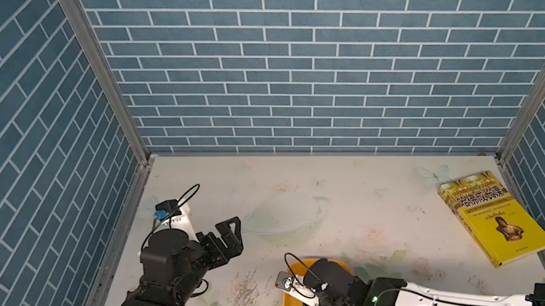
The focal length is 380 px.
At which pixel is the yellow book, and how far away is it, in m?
(508, 233), 1.008 m
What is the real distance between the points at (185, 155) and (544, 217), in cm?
111.7
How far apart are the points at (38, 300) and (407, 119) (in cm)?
104.6
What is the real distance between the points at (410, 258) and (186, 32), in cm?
81.5
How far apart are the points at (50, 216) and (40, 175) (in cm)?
9.3
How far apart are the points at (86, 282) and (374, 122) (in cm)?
91.2
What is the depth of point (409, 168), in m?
1.21
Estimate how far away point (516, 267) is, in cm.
98.0
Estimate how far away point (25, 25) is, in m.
0.76
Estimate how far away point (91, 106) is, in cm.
99.5
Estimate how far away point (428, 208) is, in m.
1.11
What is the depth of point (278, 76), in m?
1.05
